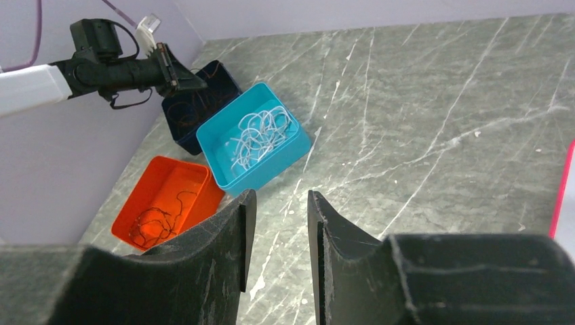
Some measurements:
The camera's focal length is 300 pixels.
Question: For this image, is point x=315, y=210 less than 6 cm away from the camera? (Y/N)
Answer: N

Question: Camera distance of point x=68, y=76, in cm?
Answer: 45.9 cm

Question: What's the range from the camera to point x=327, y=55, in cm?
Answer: 66.0 cm

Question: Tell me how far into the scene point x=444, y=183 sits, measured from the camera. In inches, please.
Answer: 16.8 in

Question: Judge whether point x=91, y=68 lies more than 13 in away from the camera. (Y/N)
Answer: Y

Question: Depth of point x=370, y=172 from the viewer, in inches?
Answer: 19.0 in

